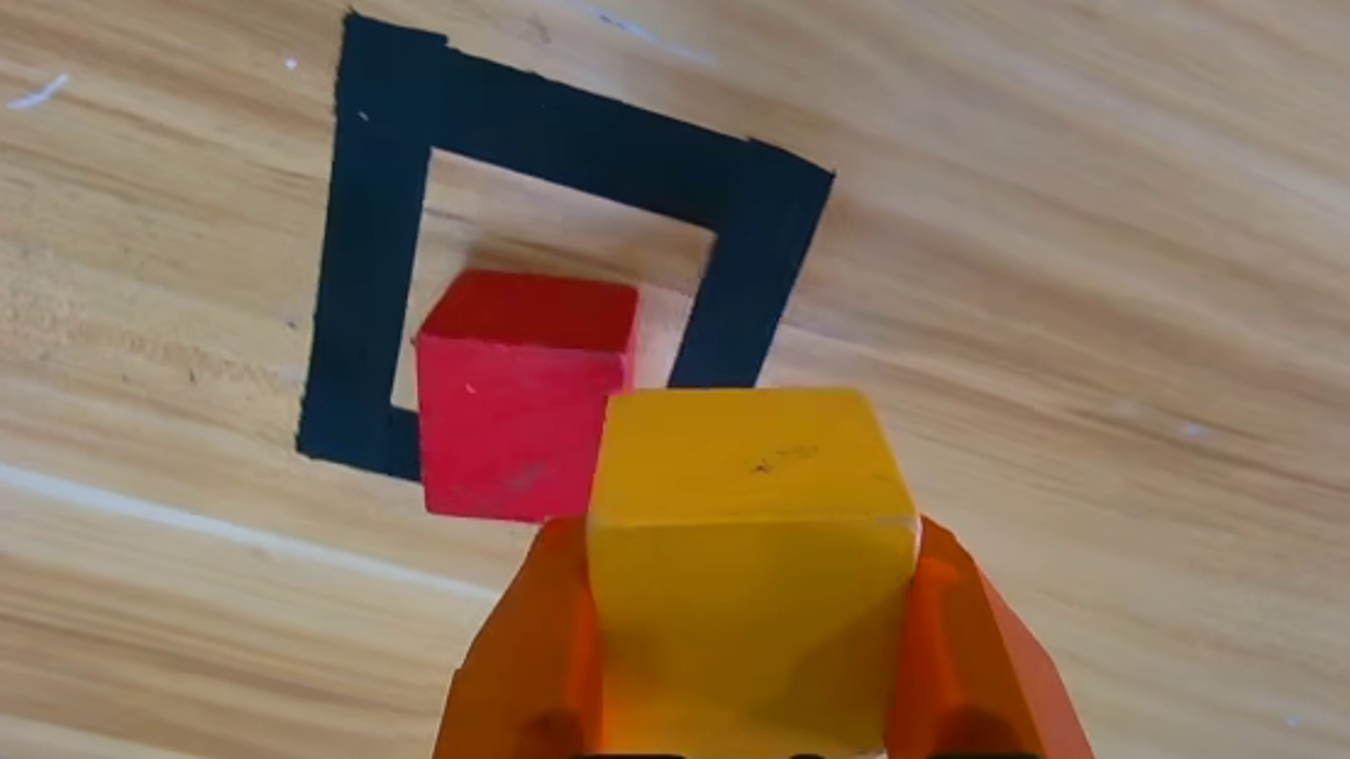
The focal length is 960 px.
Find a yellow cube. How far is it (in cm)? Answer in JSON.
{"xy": [753, 521], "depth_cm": 11.7}
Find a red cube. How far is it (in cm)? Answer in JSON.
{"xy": [523, 352], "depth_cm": 17.9}
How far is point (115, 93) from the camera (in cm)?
19.4
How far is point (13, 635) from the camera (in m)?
0.268
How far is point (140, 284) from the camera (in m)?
0.214
